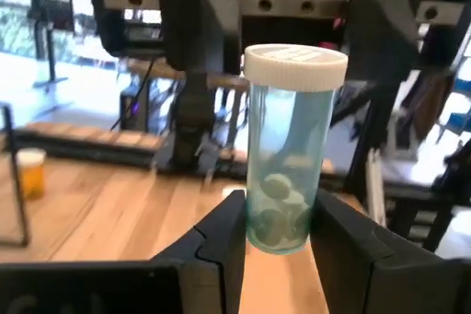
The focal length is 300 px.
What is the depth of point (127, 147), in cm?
63.6
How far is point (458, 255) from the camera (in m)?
1.940
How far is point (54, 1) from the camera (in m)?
3.383
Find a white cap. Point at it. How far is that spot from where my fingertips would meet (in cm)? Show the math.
Where the fingertips would meet: at (275, 203), depth ≈ 11.0 cm
White cap: at (298, 68), depth ≈ 6.9 cm
Ahead = object depth - fingertip depth = 6.9 - 11.0 = -4.1 cm
Right of the fingertips ≈ 0.2 cm
Down from the fingertips ≈ -3.8 cm
Straight-line distance = √(ahead² + right² + down²) = √((-4.1)² + 0.2² + (-3.8)²) = 5.6 cm
